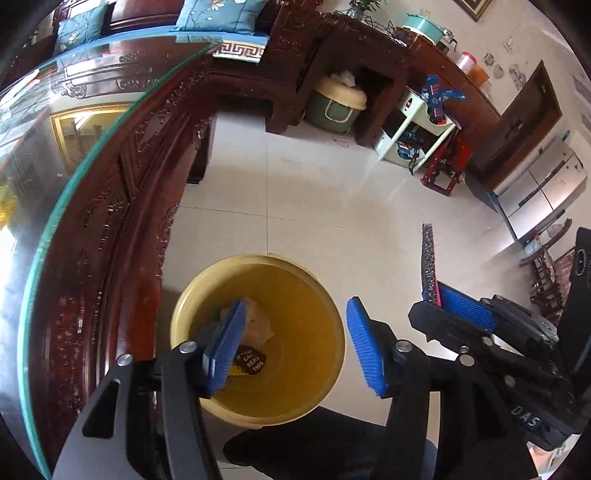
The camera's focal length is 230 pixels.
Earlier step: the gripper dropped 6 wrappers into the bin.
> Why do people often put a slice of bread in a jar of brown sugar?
The bread gives off moisture, which keeps the sugar soft.
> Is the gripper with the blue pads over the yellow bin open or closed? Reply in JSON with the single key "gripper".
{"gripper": "open"}
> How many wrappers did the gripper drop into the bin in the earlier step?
It dropped 6 wrappers into the bin.
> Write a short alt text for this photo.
A gripper with blue pads reaches over a yellow bin on a pale tiled floor, beside a carved dark wood table with a glass top.
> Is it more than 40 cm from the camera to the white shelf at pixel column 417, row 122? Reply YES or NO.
YES
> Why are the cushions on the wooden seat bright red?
They aren't red; they're blue.
